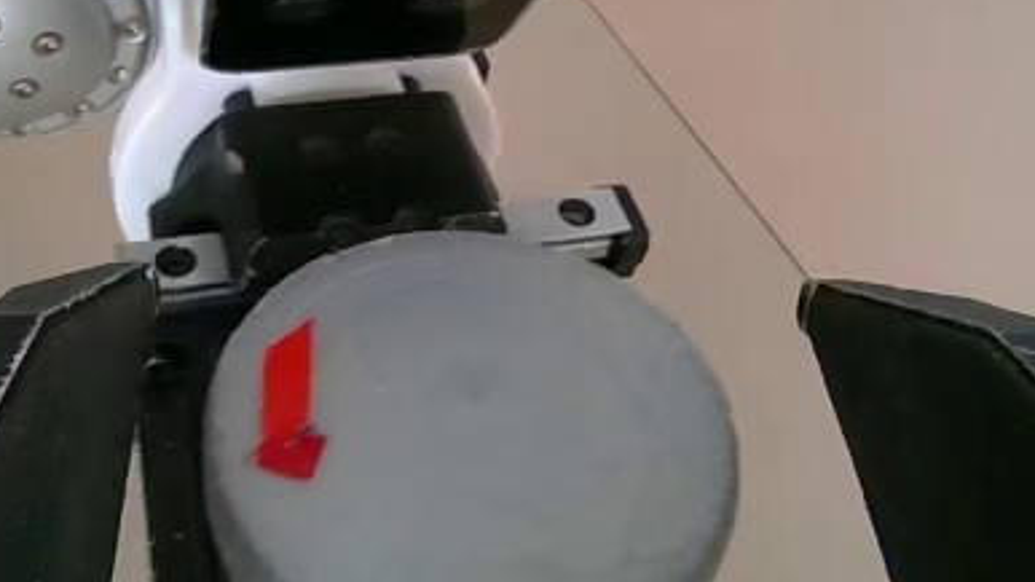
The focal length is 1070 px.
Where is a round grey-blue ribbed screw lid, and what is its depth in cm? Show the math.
Pixel: (467, 481)
Opposite edges: (207, 473), (736, 473)
Size in the image = 736 - 207 = 529 px
Physical size ≈ 4.6 cm
Depth = focal length * physical size / size in the image = 1070 * 4.6 / 529 = 9.3 cm
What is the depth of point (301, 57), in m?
0.140
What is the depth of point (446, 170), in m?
0.149
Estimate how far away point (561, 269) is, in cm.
11.0
